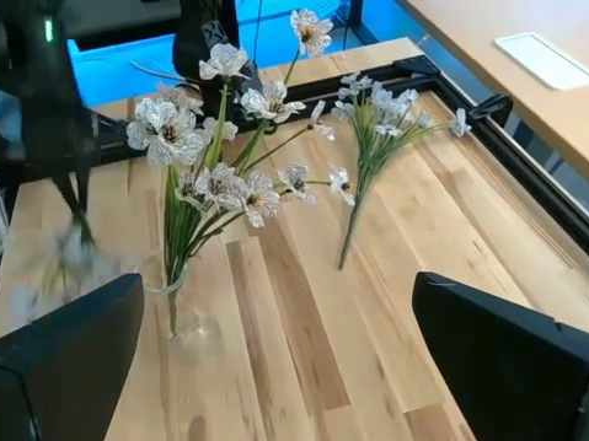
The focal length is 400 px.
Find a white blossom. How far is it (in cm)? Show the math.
Location: (310, 28)
Opposite edges: (295, 32), (328, 32)
Span in pixels = 328 - 295 = 33 px
Actual span ≈ 1.9 cm
Distance = focal length * actual span / span in pixels = 400 * 1.9 / 33 = 23.0 cm
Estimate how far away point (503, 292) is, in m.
0.442
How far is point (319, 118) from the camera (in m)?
0.668
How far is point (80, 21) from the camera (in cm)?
90.8
